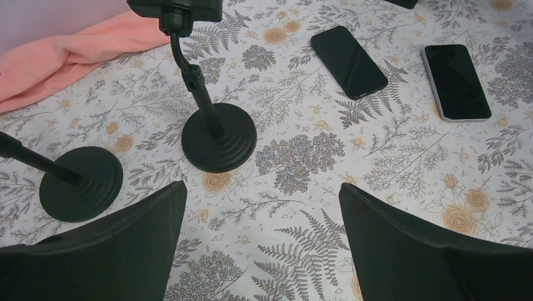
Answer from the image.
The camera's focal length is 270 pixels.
**remaining gripper advance to the phone at [356, 72]?**
31 cm

**To get my fingers lined up with the phone at [356, 72], which way and how far do I move sideways?**
Right 15 cm

**Please report the distance between the fingertips and the black folding stand at [82, 179].**
34 cm

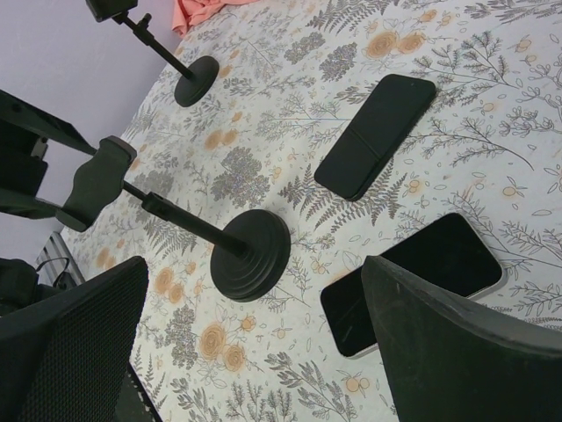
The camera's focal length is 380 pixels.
**remaining gripper advance to the phone at [400, 98]?**
27 cm

**To get my fingers lined up with the phone at [400, 98], which way and how far do I move sideways?**
Right 15 cm

